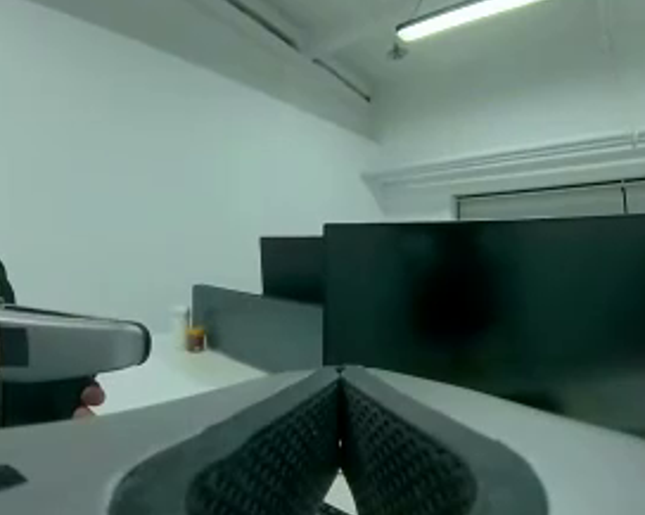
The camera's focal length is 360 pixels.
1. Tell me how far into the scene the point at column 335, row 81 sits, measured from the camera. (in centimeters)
Approximately 369.9 centimeters.
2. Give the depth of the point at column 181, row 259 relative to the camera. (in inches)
Close to 92.8 inches.
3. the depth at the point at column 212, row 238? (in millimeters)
The camera is 2536 millimeters from the point at column 212, row 238.
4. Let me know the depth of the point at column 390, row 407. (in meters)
The camera is 0.085 meters from the point at column 390, row 407.
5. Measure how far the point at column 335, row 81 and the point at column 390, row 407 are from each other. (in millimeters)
It's about 4136 millimeters.
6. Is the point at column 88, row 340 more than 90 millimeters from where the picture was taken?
yep
